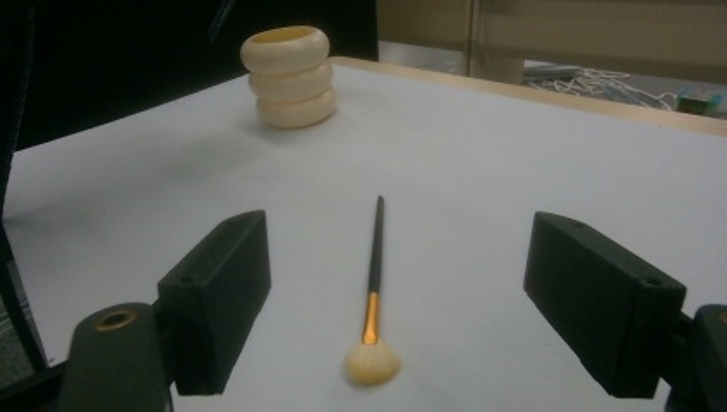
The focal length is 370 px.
Distance of the surface at (x=318, y=126) from the lens?
(A) 67 cm (B) 45 cm
Answer: B
Distance of the surface at (x=576, y=153) from the lens?
(A) 254 cm (B) 131 cm (C) 67 cm (D) 35 cm
Answer: D
Distance of the surface at (x=18, y=225) from the lens?
(A) 93 cm (B) 35 cm (C) 151 cm (D) 57 cm
Answer: B
Distance of the surface at (x=576, y=124) from the lens?
(A) 39 cm (B) 65 cm (C) 24 cm (D) 107 cm
Answer: A
Distance of the surface at (x=395, y=392) from the lens?
(A) 13 cm (B) 27 cm (C) 19 cm (D) 9 cm
Answer: C
Distance of the surface at (x=134, y=83) from the lens?
(A) 36 cm (B) 58 cm (C) 14 cm (D) 22 cm
Answer: B
